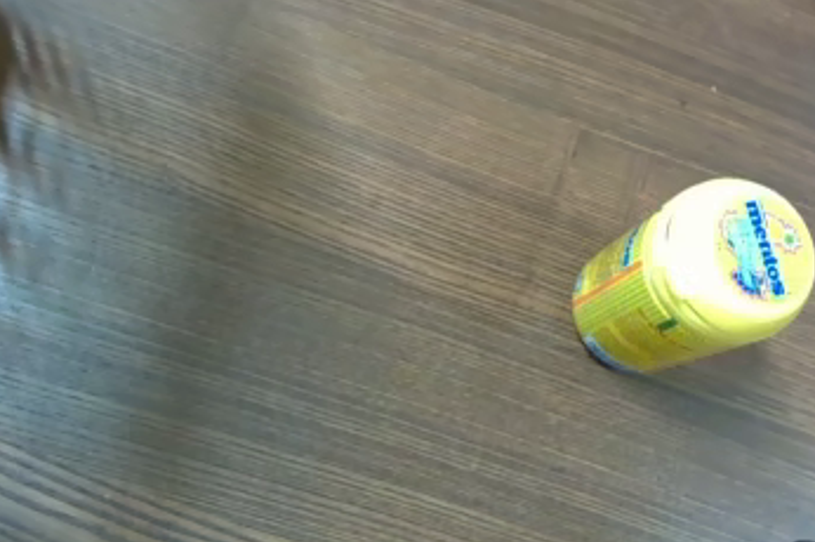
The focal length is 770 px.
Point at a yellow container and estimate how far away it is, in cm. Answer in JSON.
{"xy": [693, 288], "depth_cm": 24.8}
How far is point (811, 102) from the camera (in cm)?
38.5
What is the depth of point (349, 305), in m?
0.324
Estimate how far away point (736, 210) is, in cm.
25.1
